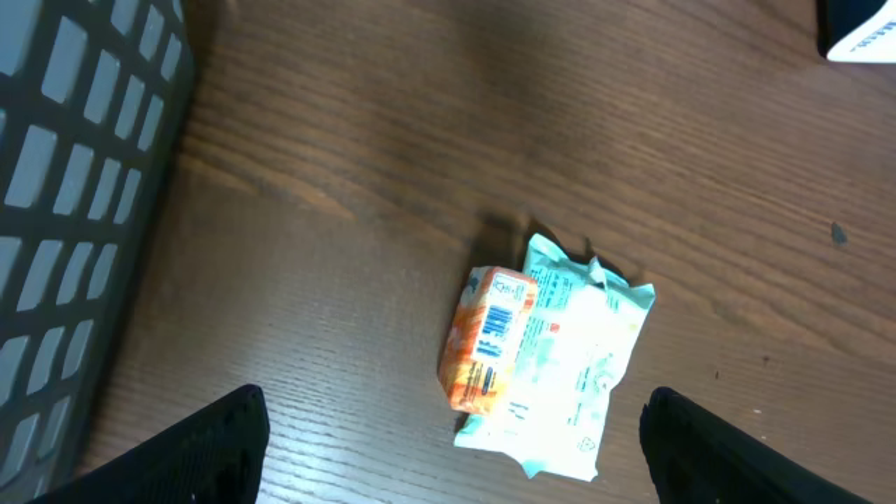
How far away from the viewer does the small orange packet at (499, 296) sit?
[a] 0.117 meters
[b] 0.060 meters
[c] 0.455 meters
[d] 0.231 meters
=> [d] 0.231 meters
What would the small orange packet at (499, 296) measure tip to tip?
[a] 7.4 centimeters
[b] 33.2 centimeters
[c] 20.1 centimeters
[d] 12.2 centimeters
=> [a] 7.4 centimeters
